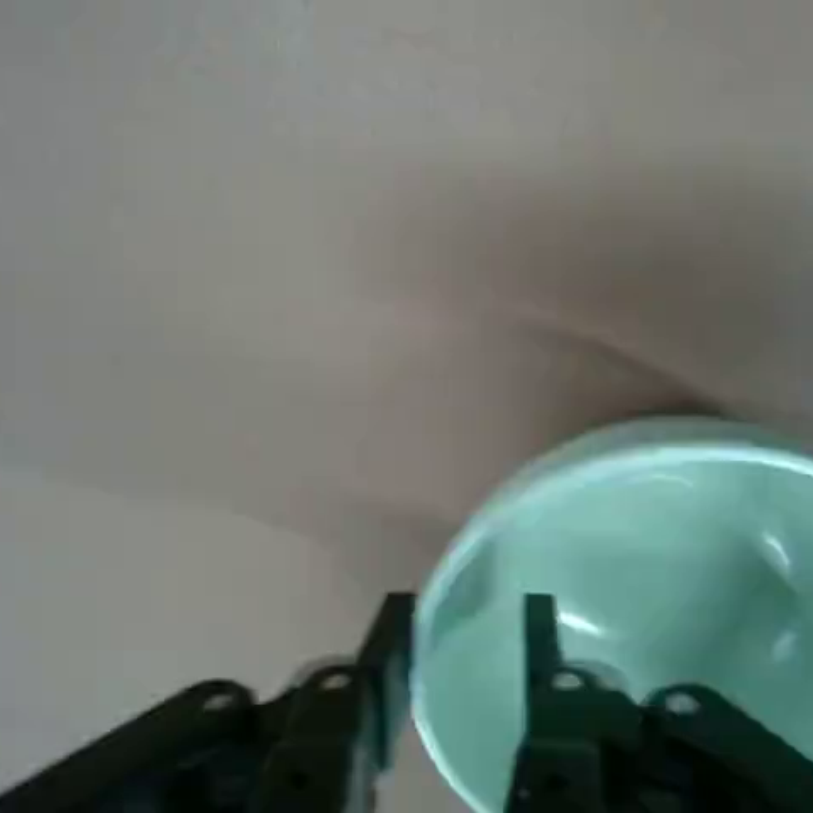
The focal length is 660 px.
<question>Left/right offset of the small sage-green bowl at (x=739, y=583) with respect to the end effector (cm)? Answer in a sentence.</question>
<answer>The lateral shift required before the jaws line up with the small sage-green bowl at (x=739, y=583) is 7.2 cm to the right.</answer>
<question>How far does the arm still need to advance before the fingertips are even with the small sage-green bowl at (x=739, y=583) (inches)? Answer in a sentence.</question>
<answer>For the fingertips to be even with the small sage-green bowl at (x=739, y=583), the arm must advance 1.0 in.</answer>
